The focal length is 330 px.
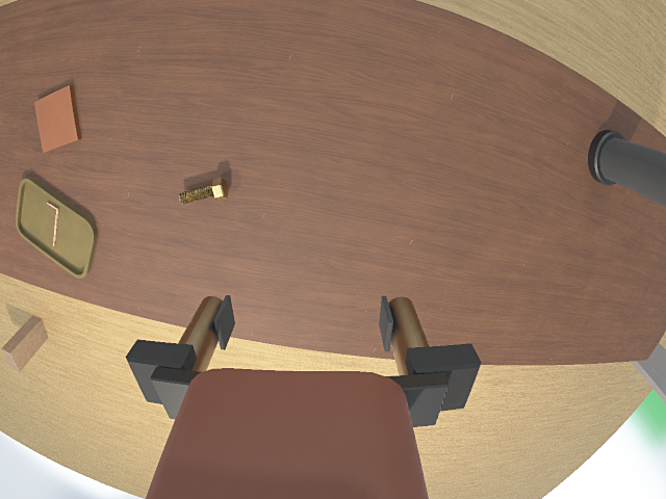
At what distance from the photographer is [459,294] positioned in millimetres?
496

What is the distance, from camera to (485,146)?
397mm

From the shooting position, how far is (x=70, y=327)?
1.69 metres

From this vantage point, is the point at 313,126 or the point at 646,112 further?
the point at 646,112

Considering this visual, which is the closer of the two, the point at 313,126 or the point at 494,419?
the point at 313,126

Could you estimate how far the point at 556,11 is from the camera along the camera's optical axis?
100.3cm

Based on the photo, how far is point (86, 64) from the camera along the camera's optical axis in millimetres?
323

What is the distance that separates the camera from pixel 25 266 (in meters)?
0.45

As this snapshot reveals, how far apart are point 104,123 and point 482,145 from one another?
52.0cm

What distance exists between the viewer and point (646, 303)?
54.1 centimetres

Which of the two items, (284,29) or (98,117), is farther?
(98,117)

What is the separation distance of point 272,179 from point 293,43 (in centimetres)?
17.4

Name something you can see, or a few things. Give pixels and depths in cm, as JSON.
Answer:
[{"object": "hex key", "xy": [55, 220], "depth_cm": 41.2}, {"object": "bolt", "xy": [206, 191], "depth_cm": 39.6}, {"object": "tile", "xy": [57, 119], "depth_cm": 34.2}]

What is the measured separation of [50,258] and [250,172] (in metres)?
0.41

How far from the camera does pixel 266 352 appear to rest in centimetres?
175.6

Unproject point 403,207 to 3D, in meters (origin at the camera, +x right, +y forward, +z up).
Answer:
(0.094, 0.432, 0.056)

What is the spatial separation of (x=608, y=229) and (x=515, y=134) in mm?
283

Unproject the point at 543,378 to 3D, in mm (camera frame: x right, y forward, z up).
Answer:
(1578, 2003, -970)
